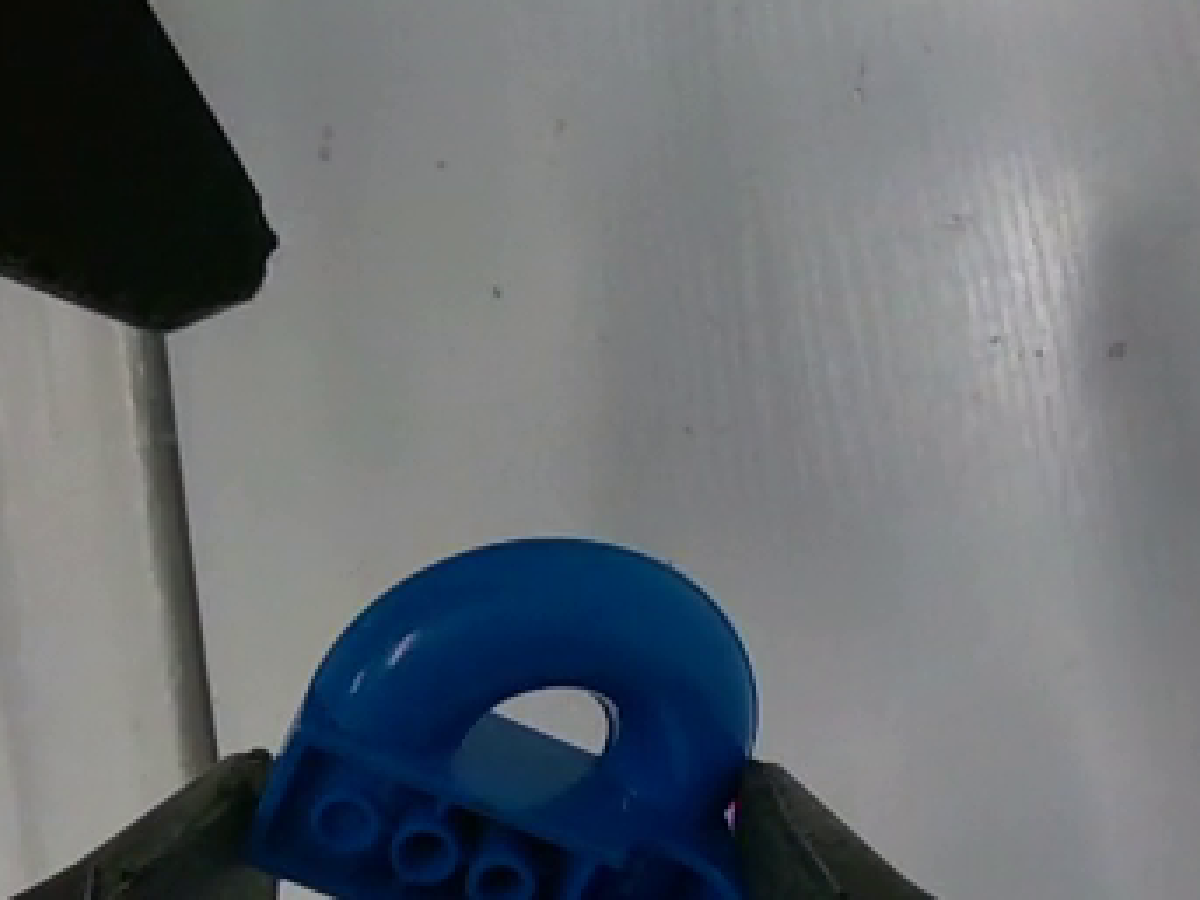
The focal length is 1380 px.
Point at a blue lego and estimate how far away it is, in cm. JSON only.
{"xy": [428, 810], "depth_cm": 13.0}
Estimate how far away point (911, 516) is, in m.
0.272
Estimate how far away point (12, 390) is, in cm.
48.0
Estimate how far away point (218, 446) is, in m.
0.415
